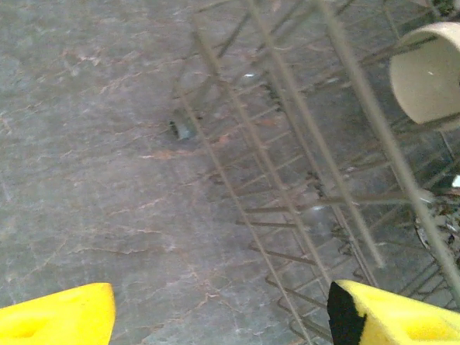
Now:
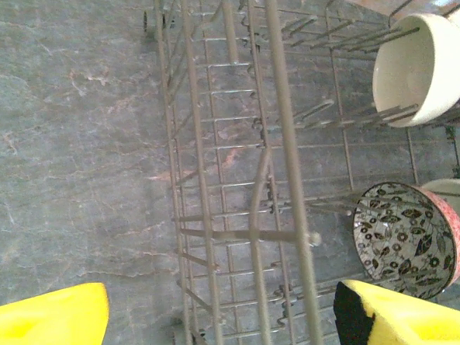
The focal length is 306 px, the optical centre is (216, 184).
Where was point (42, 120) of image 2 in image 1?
[35, 100]
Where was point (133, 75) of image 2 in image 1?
[126, 55]
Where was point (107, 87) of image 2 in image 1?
[100, 67]
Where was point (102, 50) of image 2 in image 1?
[94, 29]
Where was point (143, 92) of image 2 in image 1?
[136, 72]
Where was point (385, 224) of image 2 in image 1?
moved
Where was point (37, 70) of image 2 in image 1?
[29, 50]
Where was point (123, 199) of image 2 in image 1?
[117, 177]
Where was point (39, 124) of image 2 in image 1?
[32, 104]
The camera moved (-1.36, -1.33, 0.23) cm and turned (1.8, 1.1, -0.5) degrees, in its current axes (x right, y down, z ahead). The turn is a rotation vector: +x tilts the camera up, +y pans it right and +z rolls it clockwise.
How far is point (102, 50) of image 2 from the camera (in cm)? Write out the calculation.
In image 1: (94, 29)
Lens distortion: small
Corrected for the turn = (94, 29) rotated by (-1.8, -1.1, 0.5) degrees = (90, 39)
Shift in x = 90 - 102 = -12 px
Pixels from centre = 90 - 216 = -126 px
Depth = (focal length * move right - pixels from centre * move ahead) / shift = (306 * (-1.36) - (-126) * 0.23) / (-12) = (-416.16 - (-28.98)) / (-12) = -387.18 / (-12) = 32.3 cm
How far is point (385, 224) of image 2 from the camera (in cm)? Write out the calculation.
In image 1: it moved, so can't triangulate
Depth by eye ~ 37.3 cm
